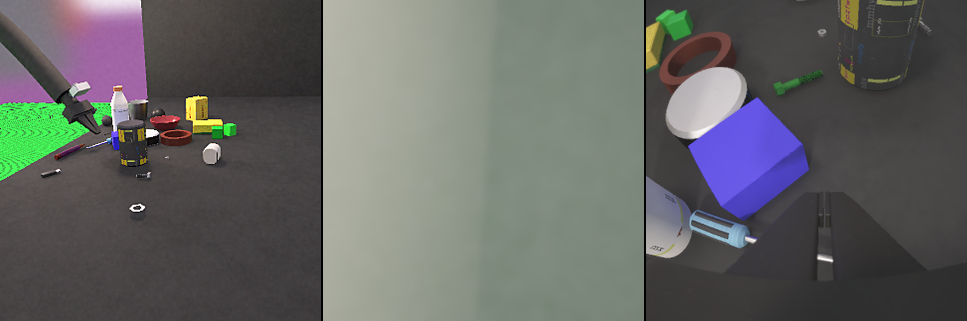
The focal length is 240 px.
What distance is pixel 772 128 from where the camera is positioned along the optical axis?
0.527ft

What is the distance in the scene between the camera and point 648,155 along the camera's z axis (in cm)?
21.5

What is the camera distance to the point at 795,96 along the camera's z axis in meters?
0.226

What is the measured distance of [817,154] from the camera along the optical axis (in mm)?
195

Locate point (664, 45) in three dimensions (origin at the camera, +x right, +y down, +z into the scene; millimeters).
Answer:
(-244, -183, 316)

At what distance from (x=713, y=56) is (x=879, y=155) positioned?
24.3 centimetres

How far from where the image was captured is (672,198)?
6.43 inches

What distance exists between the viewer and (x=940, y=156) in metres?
0.180

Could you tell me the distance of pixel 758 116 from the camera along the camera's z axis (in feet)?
0.548

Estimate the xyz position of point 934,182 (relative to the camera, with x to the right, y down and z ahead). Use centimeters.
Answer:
(10.3, 2.0, 17.1)

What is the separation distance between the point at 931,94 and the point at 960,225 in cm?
13.5

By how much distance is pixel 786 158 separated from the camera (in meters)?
0.152

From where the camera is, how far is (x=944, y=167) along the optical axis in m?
0.175

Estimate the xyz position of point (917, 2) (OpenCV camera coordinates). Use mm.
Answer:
(81, -115, 132)

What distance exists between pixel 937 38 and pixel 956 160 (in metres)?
0.188
